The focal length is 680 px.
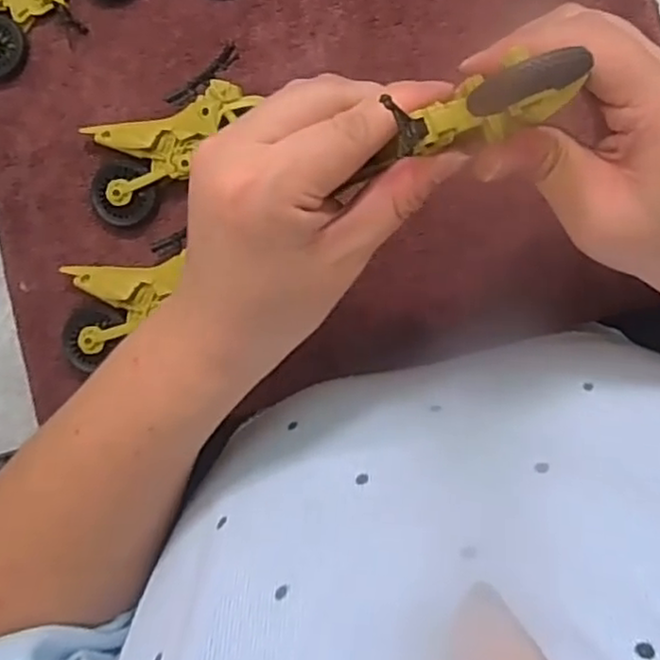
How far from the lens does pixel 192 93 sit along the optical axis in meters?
0.357

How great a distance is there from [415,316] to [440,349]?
0.022 meters

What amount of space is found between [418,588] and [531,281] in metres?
0.180

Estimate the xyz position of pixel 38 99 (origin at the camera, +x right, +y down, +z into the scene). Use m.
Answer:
(-0.169, -0.137, 0.382)

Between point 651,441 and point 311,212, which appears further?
point 651,441

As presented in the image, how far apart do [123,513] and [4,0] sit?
0.295 metres

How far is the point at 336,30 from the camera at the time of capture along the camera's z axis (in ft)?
1.155

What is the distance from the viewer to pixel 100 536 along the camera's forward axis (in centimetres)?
30.1

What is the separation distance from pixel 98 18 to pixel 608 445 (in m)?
0.344

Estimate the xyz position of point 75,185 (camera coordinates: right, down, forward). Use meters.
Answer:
(-0.145, -0.088, 0.388)

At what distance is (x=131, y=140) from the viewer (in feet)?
1.202

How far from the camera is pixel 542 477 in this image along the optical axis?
10.15 inches

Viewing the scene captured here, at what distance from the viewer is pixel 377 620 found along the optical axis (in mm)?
235

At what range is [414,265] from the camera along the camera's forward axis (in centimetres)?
36.4

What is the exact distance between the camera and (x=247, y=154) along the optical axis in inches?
8.24

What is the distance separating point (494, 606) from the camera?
9.00 inches

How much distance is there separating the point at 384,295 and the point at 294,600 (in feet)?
0.534

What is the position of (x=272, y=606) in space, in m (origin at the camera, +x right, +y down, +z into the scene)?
(-0.017, 0.083, 0.249)

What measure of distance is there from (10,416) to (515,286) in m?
0.292
